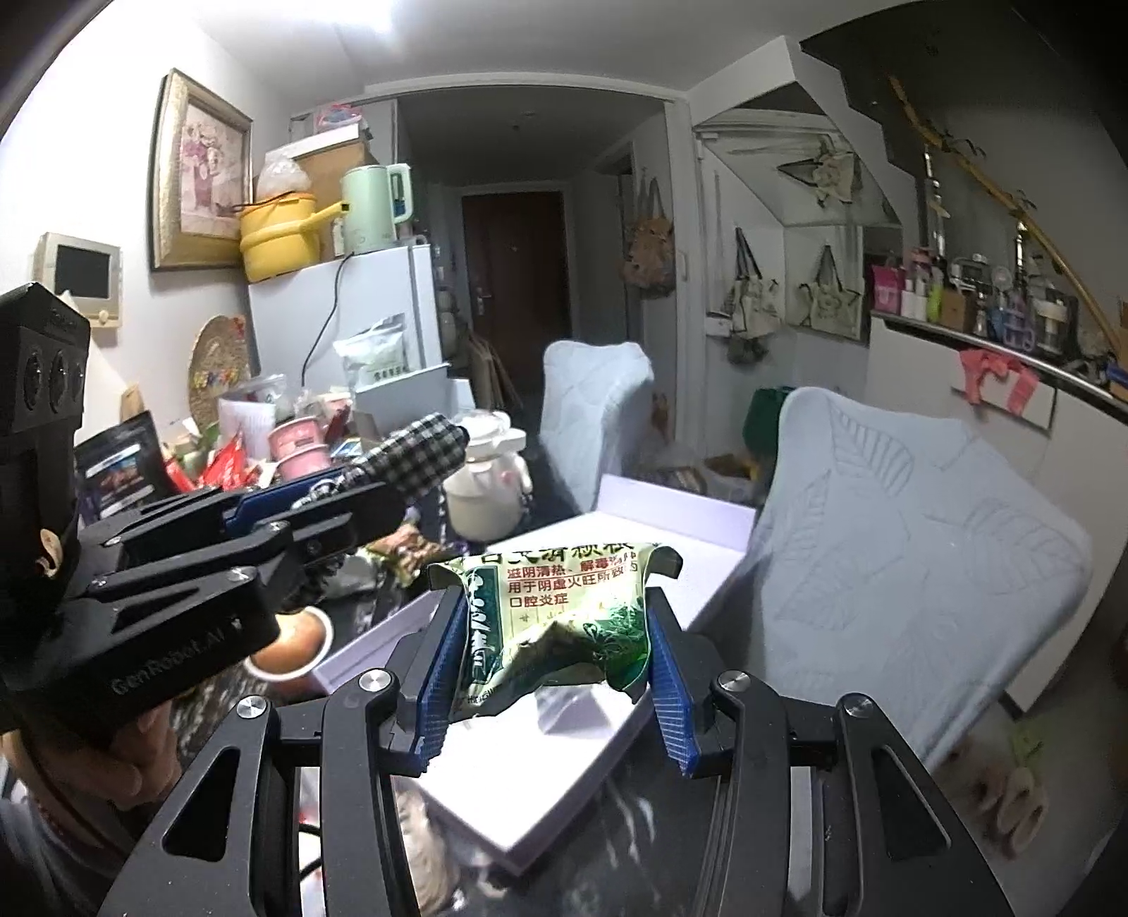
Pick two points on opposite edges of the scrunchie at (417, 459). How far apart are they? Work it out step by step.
Physical size: about 2.4 cm
Edge pixels: (371, 449), (408, 506)
Size in the image = sqrt((408 - 371)^2 + (506 - 449)^2) = 68 px
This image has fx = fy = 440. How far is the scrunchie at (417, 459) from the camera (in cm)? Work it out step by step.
Distance = focal length * physical size / size in the image = 440 * 2.4 / 68 = 15.5 cm
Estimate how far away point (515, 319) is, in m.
3.685
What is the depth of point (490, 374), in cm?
112.2
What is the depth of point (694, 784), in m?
0.251
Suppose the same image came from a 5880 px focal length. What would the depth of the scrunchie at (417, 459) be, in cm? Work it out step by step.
Distance = focal length * physical size / size in the image = 5880 * 2.4 / 68 = 207.5 cm
